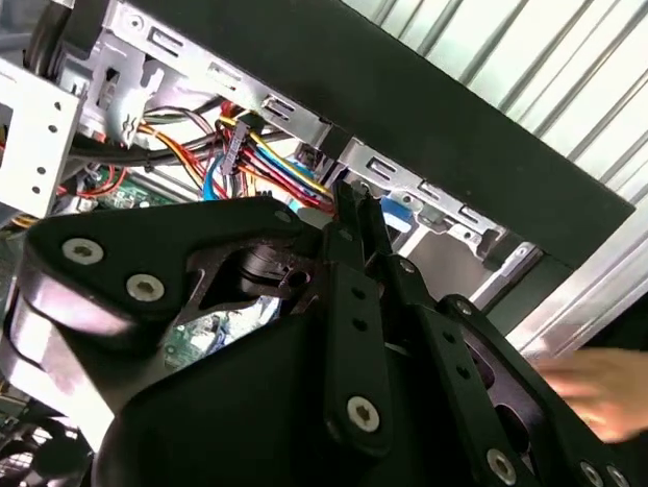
Please report the distance between the lens and the point at (x=623, y=67).
Answer: Around 31.2cm.
How much distance separates the camera from the point at (x=413, y=129)?
Answer: Around 15.5cm.
Give me the direct distance from the point at (x=623, y=67) to the point at (x=413, y=129).
Answer: Around 26.7cm.
Depth of the point at (x=177, y=270) from the viewer?
Answer: Around 7.7cm.
How far does the point at (x=437, y=181) lie from the point of view of this shot?
Answer: Around 16.7cm.
